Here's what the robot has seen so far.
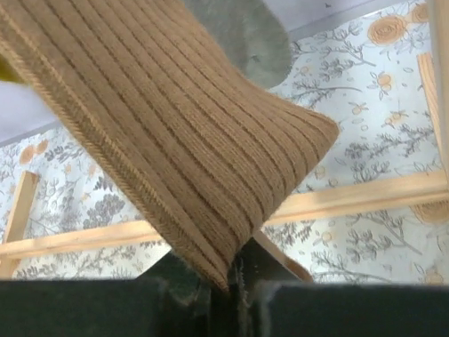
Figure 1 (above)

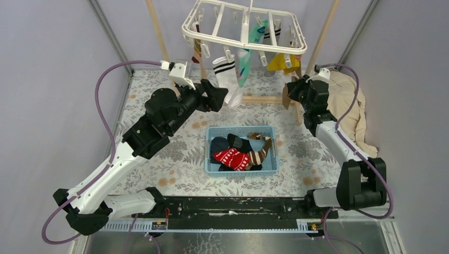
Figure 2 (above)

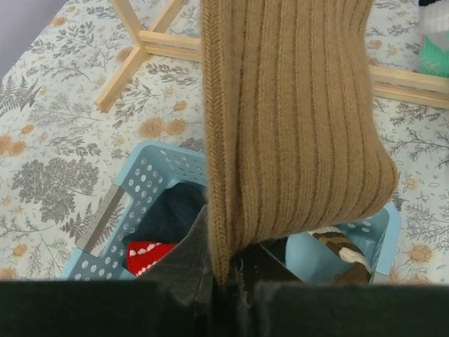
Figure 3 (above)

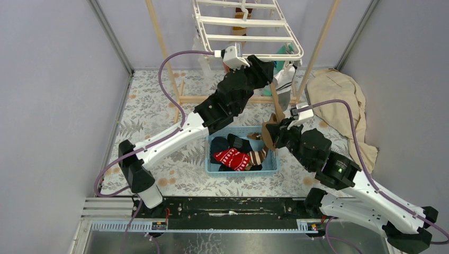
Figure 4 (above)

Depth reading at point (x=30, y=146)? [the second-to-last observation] 62.1cm
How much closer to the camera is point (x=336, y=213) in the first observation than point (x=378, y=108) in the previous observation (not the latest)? 13.2cm
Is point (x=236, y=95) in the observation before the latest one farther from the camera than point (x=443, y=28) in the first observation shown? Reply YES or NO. NO
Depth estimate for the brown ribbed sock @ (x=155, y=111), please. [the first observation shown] 8.4cm
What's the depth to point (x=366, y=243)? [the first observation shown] 33.9cm
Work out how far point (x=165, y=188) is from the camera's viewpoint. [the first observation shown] 7.8cm
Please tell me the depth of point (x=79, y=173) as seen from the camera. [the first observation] 58.6cm
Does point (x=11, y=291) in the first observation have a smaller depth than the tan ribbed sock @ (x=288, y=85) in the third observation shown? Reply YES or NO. YES
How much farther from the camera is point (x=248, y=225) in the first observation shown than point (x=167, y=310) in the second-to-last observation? 5.4cm
